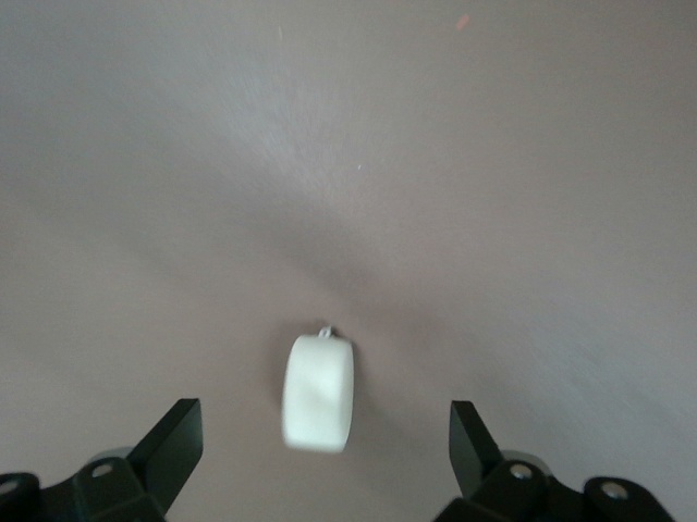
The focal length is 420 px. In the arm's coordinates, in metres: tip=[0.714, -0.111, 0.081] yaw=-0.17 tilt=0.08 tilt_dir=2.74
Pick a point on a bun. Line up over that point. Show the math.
Bun: at (319, 392)
Spot straight below the gripper: (343, 370)
Error right in the image: about -0.012 m
Error up in the image: about -0.010 m
Image right, in the arm's axes = (cos(yaw), sin(yaw)) = (cos(-0.17), sin(-0.17)) = (0.986, -0.169)
Image up, in the arm's axes = (-sin(yaw), cos(yaw)) = (0.169, 0.986)
Move = error right * image right + error up * image up = -0.012 * (0.986, -0.169) + (-0.010) * (0.169, 0.986) = (-0.014, -0.008) m
Goal = tip + move = (0.714, -0.111) + (-0.014, -0.008) = (0.700, -0.119) m
Length of the move = sqrt((-0.014)^2 + (-0.008)^2) = 0.016 m
Lined up before moving (within 0.02 m)? 0.016 < 0.02, so yes
